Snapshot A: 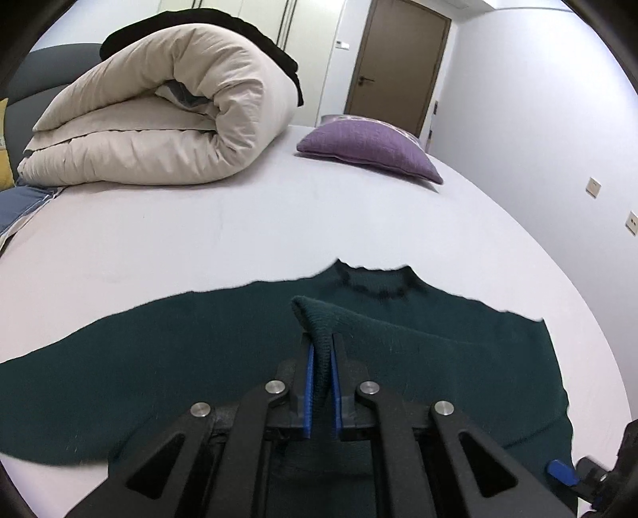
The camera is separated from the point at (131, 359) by 151 millimetres.
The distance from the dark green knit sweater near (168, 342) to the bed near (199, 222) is 210 millimetres.
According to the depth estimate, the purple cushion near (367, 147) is 603 millimetres from the camera.
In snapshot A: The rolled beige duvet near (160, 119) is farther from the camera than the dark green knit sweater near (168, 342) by 191 millimetres.
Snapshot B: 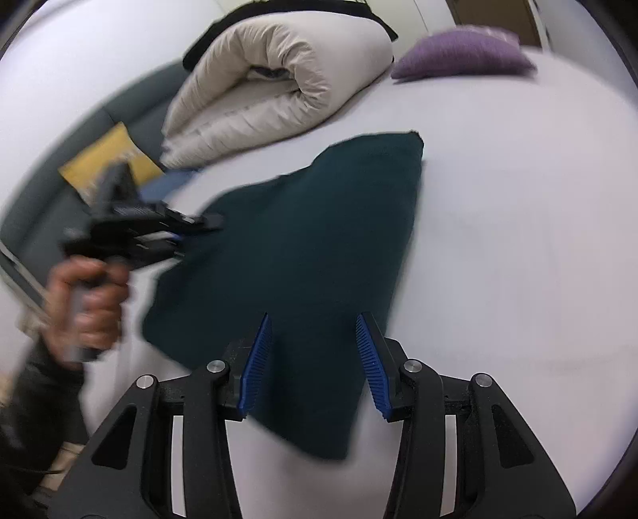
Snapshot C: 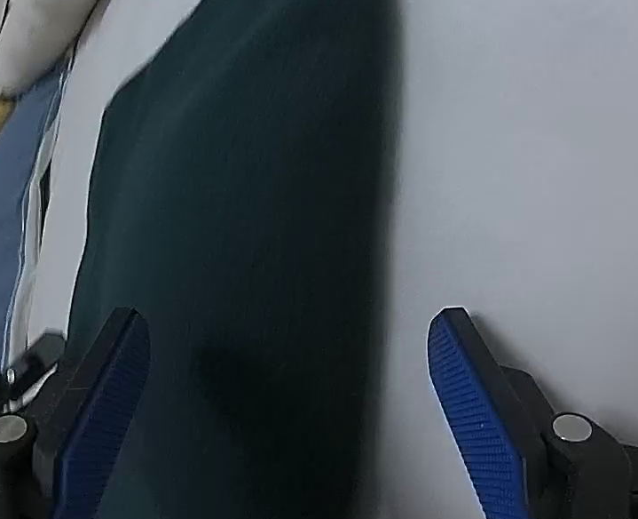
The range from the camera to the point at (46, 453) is 69 millimetres.
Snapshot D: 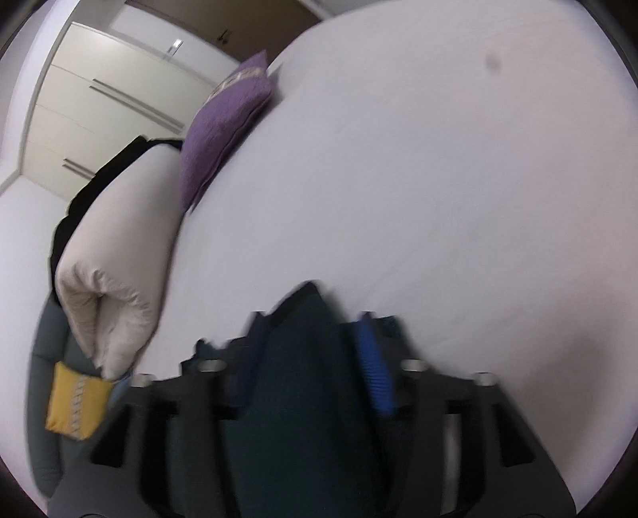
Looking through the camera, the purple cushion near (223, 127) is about 380 millimetres away.
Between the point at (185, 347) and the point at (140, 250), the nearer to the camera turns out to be the point at (185, 347).
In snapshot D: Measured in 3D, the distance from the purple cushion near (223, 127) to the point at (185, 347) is 374 millimetres.
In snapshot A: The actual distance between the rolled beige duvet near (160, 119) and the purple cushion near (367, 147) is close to 536 millimetres.
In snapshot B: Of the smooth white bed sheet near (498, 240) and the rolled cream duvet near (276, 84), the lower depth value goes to the smooth white bed sheet.
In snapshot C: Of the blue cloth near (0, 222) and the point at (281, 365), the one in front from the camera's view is the point at (281, 365).
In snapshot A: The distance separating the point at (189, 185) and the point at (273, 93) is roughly 248 millimetres.
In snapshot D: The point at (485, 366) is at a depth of 71 millimetres.
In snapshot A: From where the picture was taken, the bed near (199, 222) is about 327 millimetres away.
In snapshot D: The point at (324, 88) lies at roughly 268 millimetres from the camera.
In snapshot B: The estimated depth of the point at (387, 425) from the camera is 107 millimetres.
